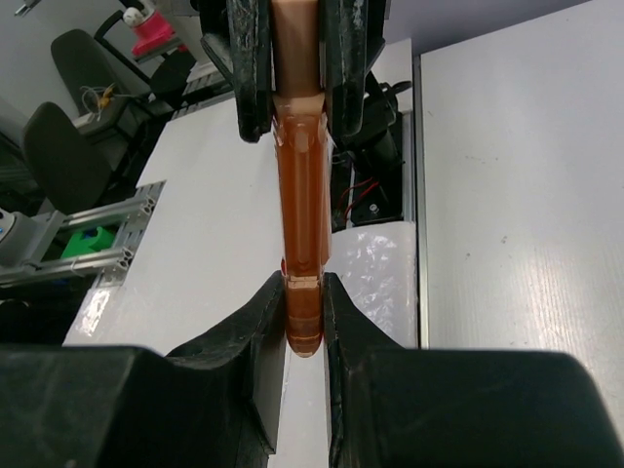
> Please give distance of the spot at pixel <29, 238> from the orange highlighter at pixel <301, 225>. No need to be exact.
Roughly 91 centimetres.
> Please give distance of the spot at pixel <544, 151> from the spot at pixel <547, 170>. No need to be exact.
Roughly 3 centimetres.
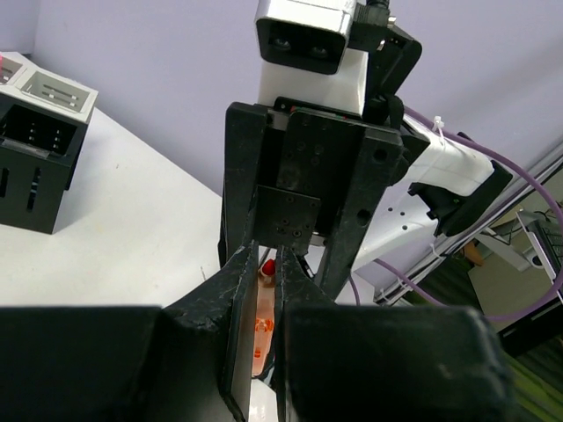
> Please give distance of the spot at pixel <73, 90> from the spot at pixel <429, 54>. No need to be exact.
Roughly 59 centimetres.
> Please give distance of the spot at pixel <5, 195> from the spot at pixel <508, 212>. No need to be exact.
Roughly 85 centimetres.
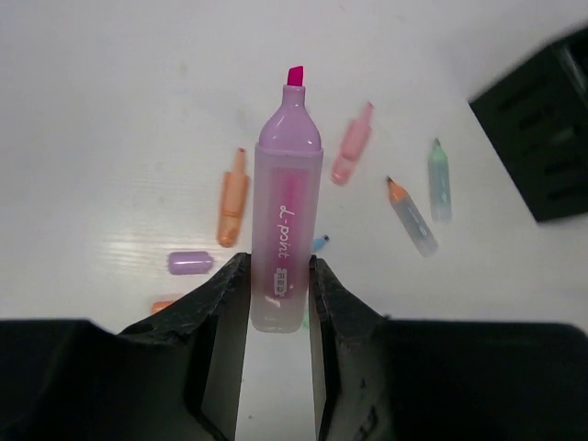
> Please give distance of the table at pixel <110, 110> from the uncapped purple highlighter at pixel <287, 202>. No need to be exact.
Roughly 36 centimetres.
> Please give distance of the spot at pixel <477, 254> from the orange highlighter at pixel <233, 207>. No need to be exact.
Roughly 30 centimetres.
